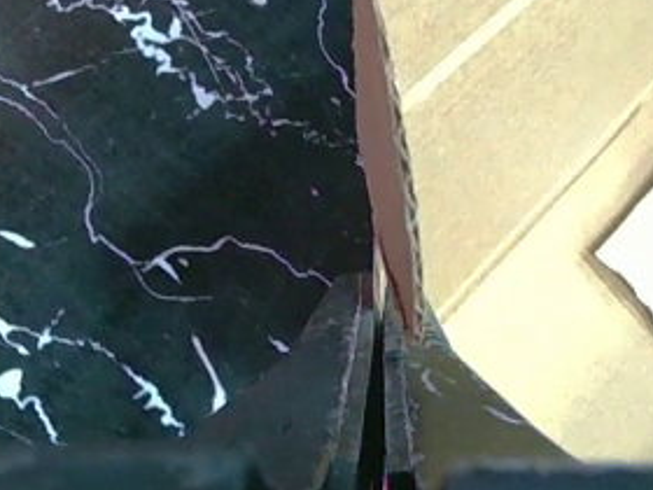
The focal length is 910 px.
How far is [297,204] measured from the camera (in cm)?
27.5

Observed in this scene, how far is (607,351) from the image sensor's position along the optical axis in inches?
11.00

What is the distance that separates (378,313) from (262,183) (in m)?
0.15

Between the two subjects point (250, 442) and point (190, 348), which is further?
point (190, 348)

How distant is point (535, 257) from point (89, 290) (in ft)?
0.43

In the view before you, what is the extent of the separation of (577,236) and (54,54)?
16.8 centimetres

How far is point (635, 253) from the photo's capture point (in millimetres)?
281

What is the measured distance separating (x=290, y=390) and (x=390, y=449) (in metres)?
0.02

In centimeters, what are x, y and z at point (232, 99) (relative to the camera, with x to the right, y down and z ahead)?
(-2.8, -4.4, 27.7)

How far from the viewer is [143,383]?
0.26 meters

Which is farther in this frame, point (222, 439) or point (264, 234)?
point (264, 234)

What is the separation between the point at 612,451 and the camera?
27.4cm

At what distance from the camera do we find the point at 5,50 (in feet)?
0.87

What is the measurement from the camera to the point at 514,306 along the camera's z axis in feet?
0.90

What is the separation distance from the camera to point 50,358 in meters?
0.26

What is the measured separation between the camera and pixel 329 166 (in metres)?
0.28

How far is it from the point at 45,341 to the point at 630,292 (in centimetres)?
17.5

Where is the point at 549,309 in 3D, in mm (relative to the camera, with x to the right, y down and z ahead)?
(68, 20, 277)

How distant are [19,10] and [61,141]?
0.136 feet

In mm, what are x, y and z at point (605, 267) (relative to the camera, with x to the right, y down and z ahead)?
(88, 7, 283)
